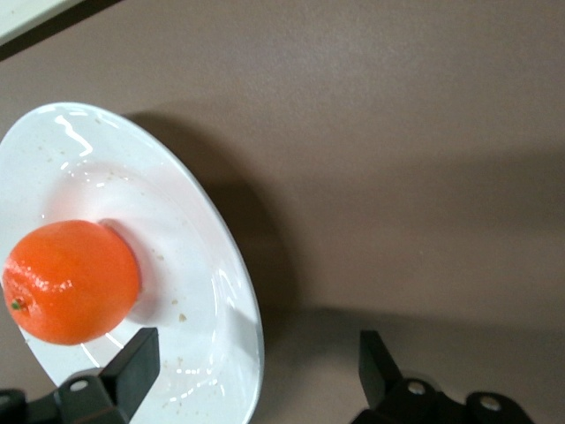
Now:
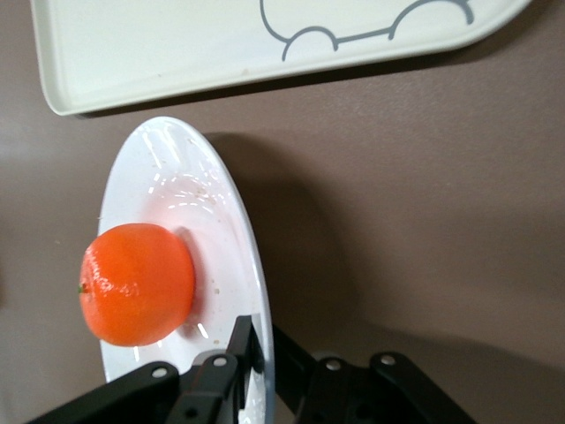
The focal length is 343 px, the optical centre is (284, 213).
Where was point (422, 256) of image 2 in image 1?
[286, 128]
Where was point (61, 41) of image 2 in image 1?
out of view
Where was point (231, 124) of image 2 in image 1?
[97, 49]
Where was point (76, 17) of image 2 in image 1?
out of view
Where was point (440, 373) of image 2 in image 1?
[324, 236]
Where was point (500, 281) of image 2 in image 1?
[351, 130]
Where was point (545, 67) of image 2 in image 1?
out of view
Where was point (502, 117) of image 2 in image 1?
out of view
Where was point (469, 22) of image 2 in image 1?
out of view
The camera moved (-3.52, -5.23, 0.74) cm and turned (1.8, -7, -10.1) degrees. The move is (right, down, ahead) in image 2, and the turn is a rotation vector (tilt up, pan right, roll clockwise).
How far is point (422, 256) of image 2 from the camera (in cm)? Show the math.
In image 1: (286, 128)
Lens distortion: small
Corrected for the turn = (286, 128) rotated by (-1.8, 7, 10.1) degrees = (342, 144)
Shift in y = 144 - 256 = -112 px
Pixels from centre = 144 - 213 = -69 px
Depth = (focal length * move down - pixels from centre * move ahead) / shift = (343 * (-5.23) - (-69) * 0.74) / (-112) = (-1793.89 - (-51.06)) / (-112) = -1742.83 / (-112) = 15.6 cm
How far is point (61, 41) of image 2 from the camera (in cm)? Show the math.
In image 1: out of view, so can't triangulate
Depth by eye ≈ 30.3 cm
